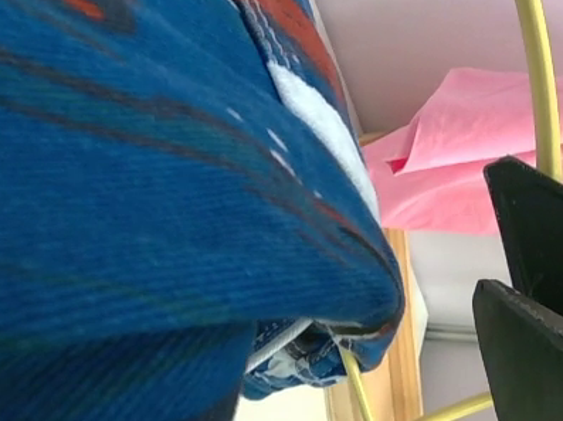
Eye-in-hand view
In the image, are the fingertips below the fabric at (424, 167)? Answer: Yes.
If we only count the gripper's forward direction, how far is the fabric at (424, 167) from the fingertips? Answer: 10.6 inches.
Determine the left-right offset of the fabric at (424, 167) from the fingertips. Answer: Around 4.1 inches right.
